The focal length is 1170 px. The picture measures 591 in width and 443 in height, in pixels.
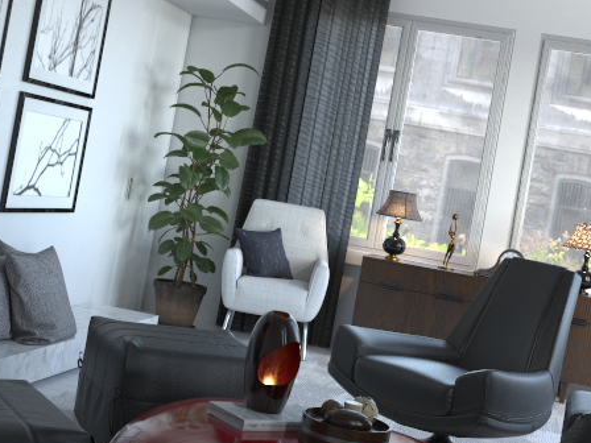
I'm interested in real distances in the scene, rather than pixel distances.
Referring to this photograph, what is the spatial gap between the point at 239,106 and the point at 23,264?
2183 millimetres

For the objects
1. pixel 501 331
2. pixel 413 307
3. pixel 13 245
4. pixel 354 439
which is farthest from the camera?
pixel 413 307

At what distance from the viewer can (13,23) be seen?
4798 mm

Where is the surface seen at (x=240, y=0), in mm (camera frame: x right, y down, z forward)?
(-313, -1263, 6619)

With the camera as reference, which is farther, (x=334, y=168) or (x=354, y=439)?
(x=334, y=168)

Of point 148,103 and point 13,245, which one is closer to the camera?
point 13,245

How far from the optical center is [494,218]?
701 centimetres

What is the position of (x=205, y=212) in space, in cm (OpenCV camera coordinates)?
(-57, -6, 737)

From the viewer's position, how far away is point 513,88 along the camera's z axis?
6980 mm

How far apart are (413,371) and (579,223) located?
251 centimetres

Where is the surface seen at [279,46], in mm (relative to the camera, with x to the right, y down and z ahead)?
(-101, -1081, 7172)

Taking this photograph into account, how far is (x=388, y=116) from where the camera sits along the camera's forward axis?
7.13m

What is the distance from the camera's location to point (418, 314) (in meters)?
6.62

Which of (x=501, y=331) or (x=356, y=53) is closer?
(x=501, y=331)

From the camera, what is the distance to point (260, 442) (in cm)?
310

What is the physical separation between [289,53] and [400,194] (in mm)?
1177

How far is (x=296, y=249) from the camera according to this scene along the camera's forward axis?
695cm

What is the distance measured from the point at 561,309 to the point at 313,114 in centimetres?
284

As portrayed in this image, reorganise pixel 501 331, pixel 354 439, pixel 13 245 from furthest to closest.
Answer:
pixel 13 245 > pixel 501 331 > pixel 354 439

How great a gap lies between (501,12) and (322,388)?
268 cm

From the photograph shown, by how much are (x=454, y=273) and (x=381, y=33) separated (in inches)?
60.4

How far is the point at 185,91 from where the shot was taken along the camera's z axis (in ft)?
24.2

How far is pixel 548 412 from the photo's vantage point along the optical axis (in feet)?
14.6
